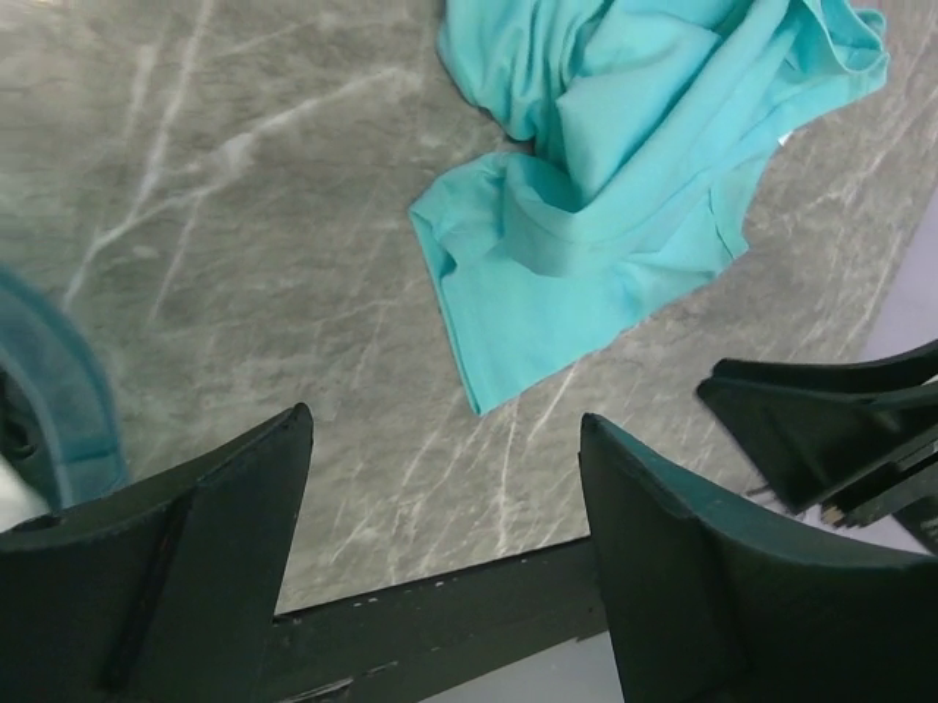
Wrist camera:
- aligned with the teal cloth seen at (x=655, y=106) within 2 inches? (Y/N)
- N
- How far must you still advance to be level with the teal cloth?
- approx. 6.4 inches
